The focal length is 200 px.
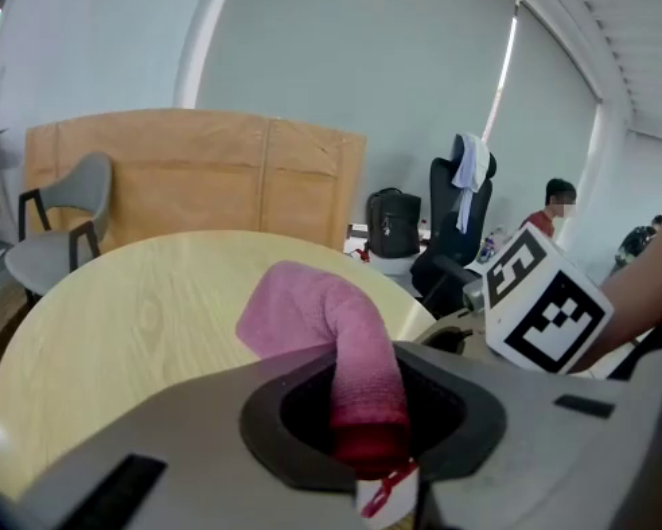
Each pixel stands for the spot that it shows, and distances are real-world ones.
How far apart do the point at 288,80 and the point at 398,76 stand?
620mm

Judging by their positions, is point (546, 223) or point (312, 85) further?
point (546, 223)

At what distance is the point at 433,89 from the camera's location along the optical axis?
849mm

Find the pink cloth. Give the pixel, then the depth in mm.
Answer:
(337, 326), 104 mm

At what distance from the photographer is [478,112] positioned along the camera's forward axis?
917 mm

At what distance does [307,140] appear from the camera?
2.506 ft

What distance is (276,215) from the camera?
0.915 meters

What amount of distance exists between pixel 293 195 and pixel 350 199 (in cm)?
26.2

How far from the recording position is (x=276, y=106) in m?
0.864

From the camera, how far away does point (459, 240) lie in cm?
96.6

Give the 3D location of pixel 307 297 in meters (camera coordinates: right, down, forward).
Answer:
(-0.015, 0.020, 0.126)

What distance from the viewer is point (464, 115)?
93.4 centimetres

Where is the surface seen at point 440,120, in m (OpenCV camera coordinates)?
(0.672, -0.910, 0.959)

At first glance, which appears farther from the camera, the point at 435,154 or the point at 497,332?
the point at 435,154

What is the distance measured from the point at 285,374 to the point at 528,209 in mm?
2326

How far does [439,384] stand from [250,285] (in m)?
0.303

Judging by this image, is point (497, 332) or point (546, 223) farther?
point (546, 223)

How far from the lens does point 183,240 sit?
0.377 metres
